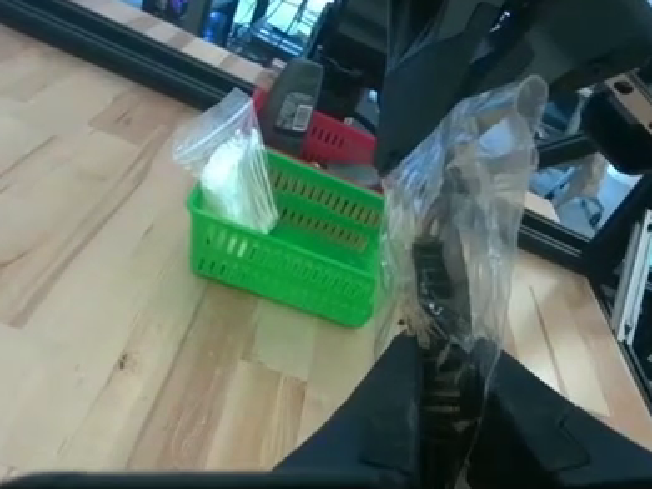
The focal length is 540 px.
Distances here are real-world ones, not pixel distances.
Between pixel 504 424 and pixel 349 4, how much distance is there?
0.459m

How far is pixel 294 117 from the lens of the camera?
18.78 inches

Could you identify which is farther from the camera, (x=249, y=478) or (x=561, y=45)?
(x=561, y=45)

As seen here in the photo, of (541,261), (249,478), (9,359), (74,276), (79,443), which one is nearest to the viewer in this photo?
(249,478)

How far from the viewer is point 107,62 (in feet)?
1.816

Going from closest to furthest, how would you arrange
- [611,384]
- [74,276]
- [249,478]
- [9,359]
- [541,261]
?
[249,478]
[9,359]
[74,276]
[611,384]
[541,261]

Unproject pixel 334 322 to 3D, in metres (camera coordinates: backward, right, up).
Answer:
(-0.392, 0.007, -0.057)

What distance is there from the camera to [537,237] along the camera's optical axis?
61.6 cm

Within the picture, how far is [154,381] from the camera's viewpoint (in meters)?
0.302

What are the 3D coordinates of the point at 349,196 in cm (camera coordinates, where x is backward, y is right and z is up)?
(-44.2, 2.0, 3.9)

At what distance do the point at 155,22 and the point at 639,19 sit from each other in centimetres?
64.8

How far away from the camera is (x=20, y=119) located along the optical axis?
0.441 m

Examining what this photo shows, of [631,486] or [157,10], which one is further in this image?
[157,10]

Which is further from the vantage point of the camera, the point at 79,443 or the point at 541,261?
the point at 541,261

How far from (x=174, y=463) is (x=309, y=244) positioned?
0.726ft

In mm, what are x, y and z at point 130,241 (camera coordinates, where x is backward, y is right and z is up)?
(-382, -129, 2)

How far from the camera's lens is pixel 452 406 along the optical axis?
3.48 inches

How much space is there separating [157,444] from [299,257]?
13.6cm

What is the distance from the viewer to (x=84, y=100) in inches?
19.55

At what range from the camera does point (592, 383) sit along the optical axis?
0.454 m

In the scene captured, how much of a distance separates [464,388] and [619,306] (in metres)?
0.547

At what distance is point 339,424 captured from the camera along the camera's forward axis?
6.8cm

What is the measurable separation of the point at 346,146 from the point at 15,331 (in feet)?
1.062
